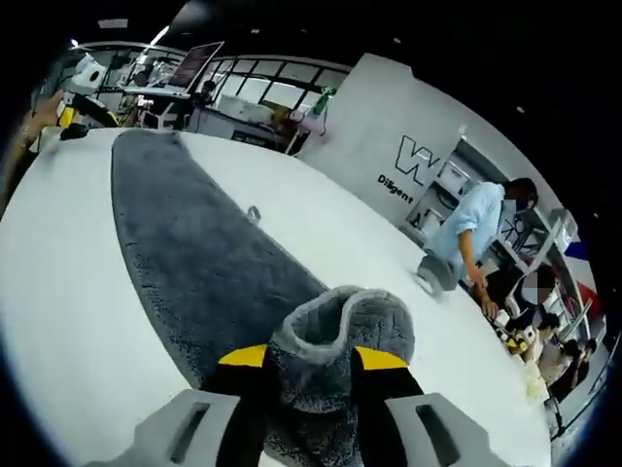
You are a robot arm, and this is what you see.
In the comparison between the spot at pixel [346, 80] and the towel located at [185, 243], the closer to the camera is the towel located at [185, 243].
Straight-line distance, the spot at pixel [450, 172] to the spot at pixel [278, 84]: 11.8 feet.
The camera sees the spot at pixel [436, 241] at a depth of 3.3 feet.
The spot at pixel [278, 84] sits 10.1 feet from the camera.
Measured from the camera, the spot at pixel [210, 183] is 0.9 feet away.
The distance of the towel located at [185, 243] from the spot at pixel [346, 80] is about 9.9 feet.
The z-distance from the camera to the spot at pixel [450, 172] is 5.2 feet.
